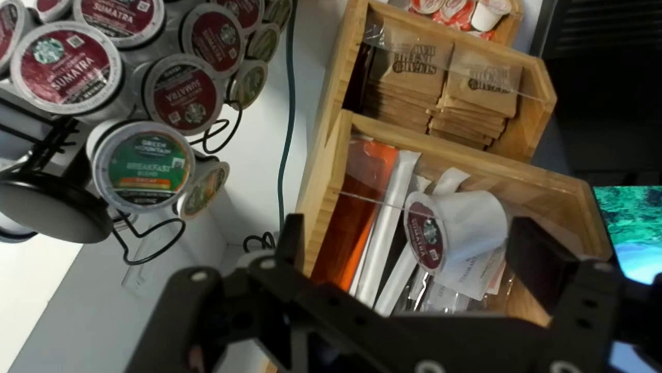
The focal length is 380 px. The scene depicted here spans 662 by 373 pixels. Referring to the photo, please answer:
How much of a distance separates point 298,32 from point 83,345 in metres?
0.54

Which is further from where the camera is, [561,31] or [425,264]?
[561,31]

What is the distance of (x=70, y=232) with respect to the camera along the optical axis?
9.38 inches

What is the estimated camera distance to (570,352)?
0.240ft

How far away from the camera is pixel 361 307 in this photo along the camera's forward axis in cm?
8.9

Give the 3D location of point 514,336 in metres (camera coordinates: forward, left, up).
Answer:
(0.089, -0.042, -0.035)

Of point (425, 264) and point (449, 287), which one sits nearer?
point (425, 264)

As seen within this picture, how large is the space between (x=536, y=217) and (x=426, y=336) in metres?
0.22

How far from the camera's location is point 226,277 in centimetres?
11.7

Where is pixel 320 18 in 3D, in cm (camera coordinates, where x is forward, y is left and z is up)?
(45.9, 1.5, 20.5)

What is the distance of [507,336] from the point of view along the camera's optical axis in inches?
3.50

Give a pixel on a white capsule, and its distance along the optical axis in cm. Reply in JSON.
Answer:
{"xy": [465, 228], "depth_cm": 21.4}

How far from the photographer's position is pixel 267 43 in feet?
1.24

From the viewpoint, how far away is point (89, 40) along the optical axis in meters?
0.20

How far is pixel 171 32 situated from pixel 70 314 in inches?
18.26

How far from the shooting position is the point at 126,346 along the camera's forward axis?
0.65 metres

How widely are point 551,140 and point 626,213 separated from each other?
98 millimetres

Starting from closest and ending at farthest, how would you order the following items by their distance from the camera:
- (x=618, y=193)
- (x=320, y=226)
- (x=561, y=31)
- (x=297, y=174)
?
(x=320, y=226) < (x=618, y=193) < (x=561, y=31) < (x=297, y=174)
